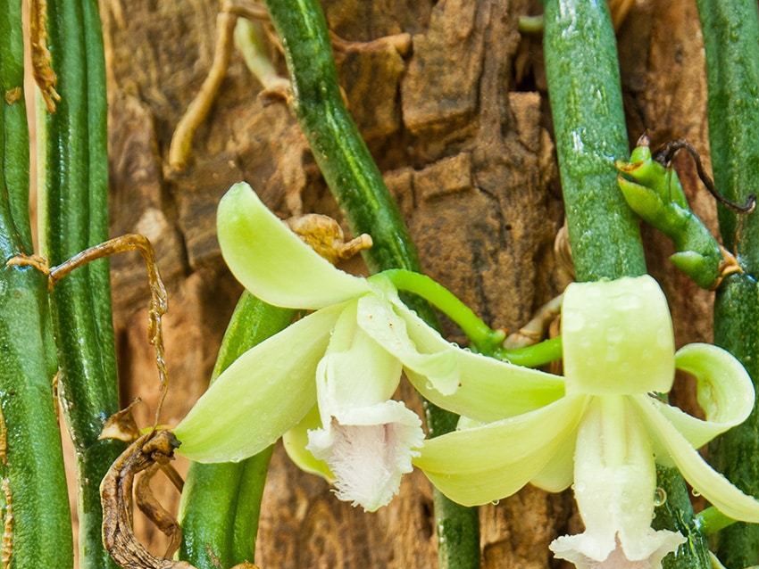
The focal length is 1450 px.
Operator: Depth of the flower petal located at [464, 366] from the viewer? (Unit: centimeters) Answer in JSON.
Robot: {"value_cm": 20}
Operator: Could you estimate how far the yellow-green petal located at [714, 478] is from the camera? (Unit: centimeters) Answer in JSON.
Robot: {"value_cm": 20}
